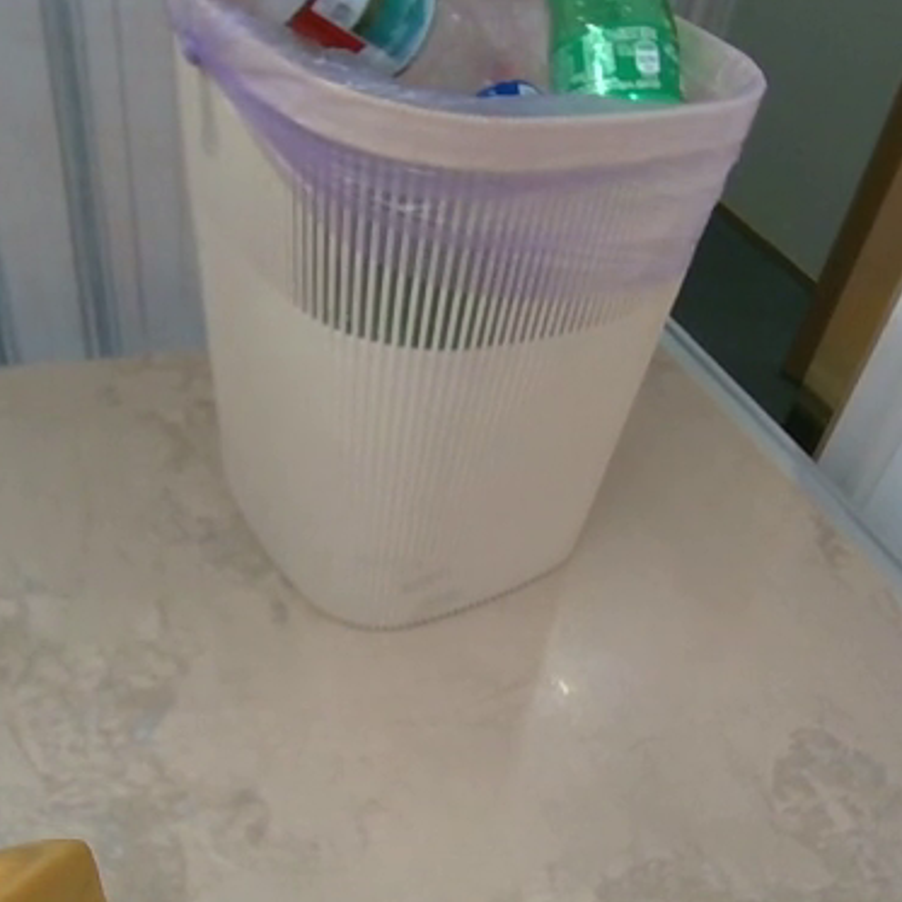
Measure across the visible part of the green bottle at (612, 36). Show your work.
Physical size ~ 6.0 cm
Edges: (552, 36), (678, 36)
Apparent size = 678 - 552 = 126 px
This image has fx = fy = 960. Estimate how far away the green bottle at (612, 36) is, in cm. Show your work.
Distance = focal length * physical size / apparent size = 960 * 6.0 / 126 = 45.7 cm
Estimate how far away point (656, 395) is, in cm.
79.0
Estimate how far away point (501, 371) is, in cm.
41.7
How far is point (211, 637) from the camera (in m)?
0.526
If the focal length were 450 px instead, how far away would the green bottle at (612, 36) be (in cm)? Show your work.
Distance = focal length * physical size / apparent size = 450 * 6.0 / 126 = 21.4 cm
